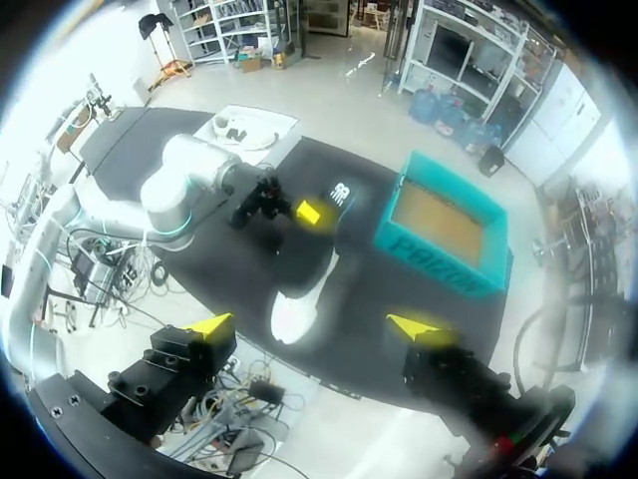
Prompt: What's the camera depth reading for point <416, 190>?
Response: approx. 65.6 cm

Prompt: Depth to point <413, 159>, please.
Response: approx. 57.1 cm

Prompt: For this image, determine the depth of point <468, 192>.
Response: approx. 53.1 cm

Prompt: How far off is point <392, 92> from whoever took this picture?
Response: approx. 217.0 cm

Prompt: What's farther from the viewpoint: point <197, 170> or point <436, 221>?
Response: point <436, 221>

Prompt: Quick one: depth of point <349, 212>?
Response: approx. 63.8 cm

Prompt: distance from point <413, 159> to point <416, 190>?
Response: approx. 12.5 cm

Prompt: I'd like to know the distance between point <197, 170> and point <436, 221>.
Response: approx. 69.5 cm

